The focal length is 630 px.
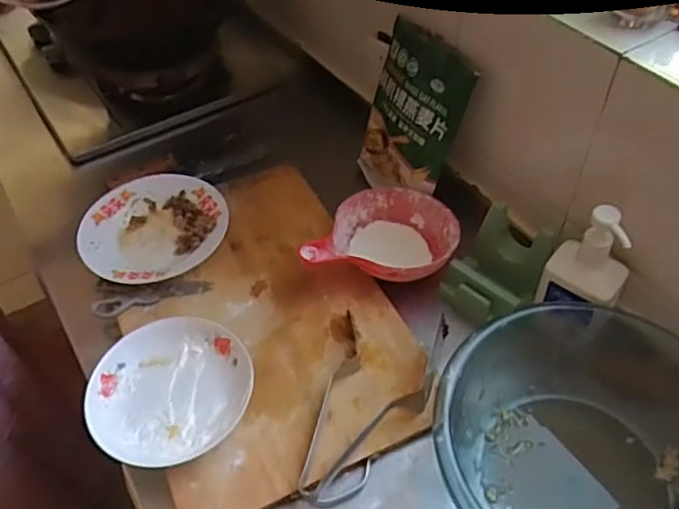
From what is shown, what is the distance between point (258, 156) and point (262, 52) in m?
0.52

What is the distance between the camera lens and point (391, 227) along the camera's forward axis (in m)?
1.04

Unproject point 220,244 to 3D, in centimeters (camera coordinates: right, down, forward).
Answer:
(-17.1, -1.4, 90.1)

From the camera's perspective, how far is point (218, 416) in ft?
2.35

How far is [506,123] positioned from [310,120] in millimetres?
392

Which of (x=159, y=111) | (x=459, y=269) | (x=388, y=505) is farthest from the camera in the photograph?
(x=159, y=111)

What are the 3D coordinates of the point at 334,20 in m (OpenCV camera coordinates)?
(-0.008, -0.384, 1.025)

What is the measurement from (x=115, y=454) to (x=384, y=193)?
50.3cm

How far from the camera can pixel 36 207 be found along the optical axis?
1.00m

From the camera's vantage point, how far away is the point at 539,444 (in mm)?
710

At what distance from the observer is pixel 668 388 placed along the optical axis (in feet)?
2.29

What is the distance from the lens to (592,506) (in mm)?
675

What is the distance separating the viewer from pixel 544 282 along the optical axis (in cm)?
75.4

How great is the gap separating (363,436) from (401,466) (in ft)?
0.18

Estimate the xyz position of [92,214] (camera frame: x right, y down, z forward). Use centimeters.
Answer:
(-36.0, -5.8, 90.8)

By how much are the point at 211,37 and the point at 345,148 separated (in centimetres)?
32.5

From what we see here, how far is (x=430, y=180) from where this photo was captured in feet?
2.95

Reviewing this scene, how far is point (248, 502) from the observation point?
66.1 cm

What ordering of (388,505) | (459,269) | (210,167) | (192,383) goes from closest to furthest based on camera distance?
(388,505), (192,383), (459,269), (210,167)

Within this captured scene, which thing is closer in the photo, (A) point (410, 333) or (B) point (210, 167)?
(A) point (410, 333)

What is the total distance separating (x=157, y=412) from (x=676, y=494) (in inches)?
22.93

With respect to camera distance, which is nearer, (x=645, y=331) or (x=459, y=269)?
(x=645, y=331)

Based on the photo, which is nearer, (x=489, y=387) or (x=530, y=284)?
(x=489, y=387)
